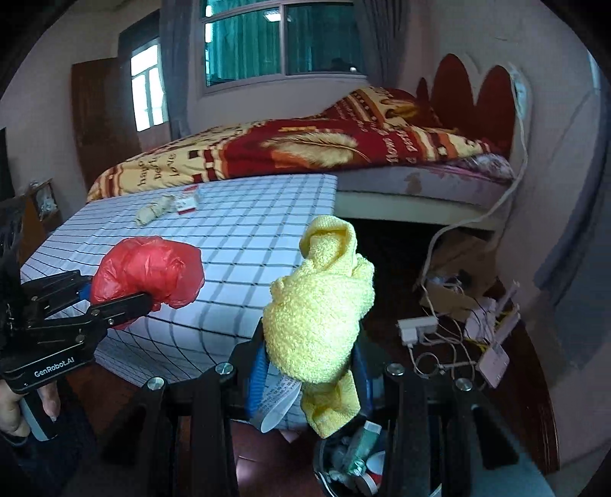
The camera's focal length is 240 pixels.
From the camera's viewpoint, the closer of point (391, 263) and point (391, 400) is point (391, 400).
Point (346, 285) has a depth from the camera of 10.0 centimeters.
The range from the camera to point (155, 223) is 47.3 centimeters.
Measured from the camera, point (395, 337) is 69.8 centimeters away.
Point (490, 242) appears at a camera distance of 75.9 centimeters.
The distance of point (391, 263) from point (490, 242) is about 46.7 centimeters.
